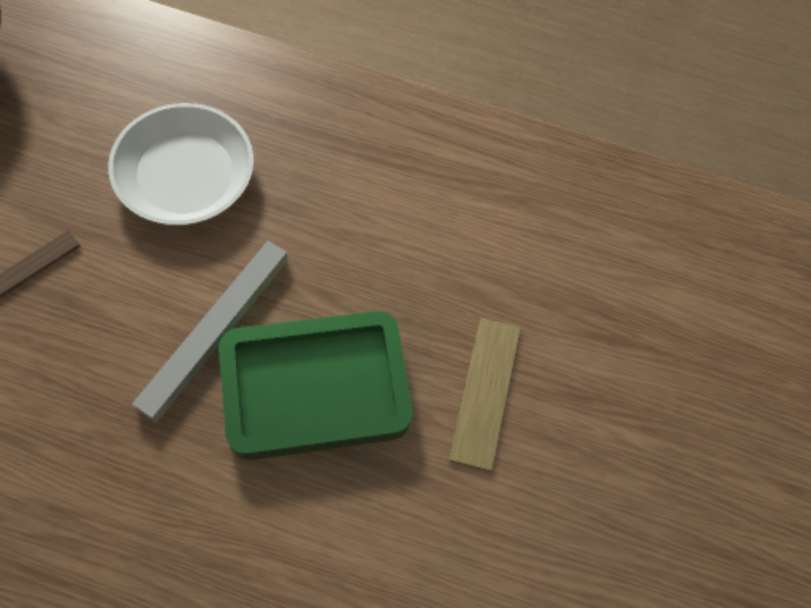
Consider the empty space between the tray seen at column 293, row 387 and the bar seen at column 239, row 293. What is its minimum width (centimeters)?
0.5

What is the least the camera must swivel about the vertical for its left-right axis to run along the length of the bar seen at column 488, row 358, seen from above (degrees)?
76

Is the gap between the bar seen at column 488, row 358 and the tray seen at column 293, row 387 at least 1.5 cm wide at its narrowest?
yes

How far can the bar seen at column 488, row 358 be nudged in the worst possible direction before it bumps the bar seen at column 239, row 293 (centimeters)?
12.5

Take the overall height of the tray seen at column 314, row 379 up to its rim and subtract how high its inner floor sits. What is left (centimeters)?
0.9

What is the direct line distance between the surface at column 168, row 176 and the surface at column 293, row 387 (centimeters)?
16.6

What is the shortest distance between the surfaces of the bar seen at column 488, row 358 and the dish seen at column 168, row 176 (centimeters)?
16.7

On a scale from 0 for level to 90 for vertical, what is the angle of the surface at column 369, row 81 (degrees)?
0

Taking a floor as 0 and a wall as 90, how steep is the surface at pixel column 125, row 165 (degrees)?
44

